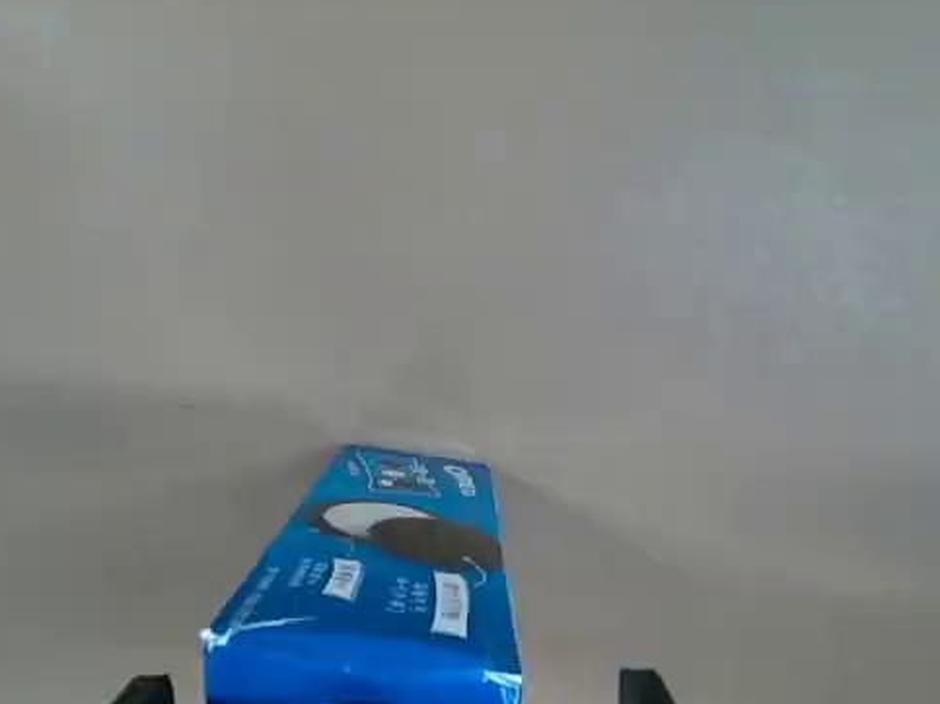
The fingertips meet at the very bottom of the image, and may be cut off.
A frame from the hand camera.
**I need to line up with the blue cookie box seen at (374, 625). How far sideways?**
left 0.6 cm

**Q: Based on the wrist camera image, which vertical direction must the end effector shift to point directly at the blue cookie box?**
up

